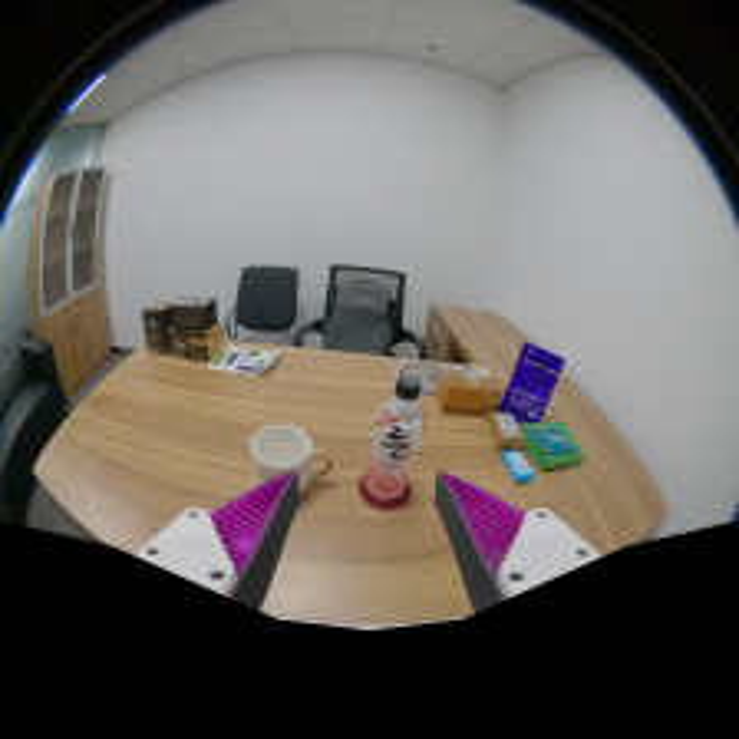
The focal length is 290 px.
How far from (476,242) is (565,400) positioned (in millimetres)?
1339

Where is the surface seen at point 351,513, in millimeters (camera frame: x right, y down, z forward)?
(-29, 222, 404)

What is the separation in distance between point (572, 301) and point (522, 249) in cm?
54.1

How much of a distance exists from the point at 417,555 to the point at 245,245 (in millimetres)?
1908

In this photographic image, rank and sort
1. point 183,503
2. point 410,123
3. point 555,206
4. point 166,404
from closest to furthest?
point 183,503, point 166,404, point 555,206, point 410,123

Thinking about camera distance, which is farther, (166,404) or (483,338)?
(483,338)

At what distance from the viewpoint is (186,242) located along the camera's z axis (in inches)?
62.13

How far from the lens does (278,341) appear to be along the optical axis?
1927 millimetres

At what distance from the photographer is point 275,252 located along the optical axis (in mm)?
1690

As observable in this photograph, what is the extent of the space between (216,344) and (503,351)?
1.048 metres

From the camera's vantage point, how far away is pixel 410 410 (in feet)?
1.140

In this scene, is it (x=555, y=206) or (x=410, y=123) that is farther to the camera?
(x=410, y=123)

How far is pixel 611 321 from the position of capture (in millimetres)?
754

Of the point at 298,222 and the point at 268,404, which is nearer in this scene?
the point at 268,404

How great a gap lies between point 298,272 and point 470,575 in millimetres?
1725

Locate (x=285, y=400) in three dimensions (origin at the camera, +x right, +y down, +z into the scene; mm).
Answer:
(-192, 73, 633)

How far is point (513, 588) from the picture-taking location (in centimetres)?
5.4

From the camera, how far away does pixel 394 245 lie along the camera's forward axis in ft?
5.650

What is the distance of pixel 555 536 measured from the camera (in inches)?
2.87

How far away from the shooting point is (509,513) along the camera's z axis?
0.331 feet

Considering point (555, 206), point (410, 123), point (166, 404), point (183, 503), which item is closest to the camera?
point (183, 503)

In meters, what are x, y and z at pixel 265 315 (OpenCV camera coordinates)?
(-0.622, -0.319, 1.624)

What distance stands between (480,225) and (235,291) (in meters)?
1.718
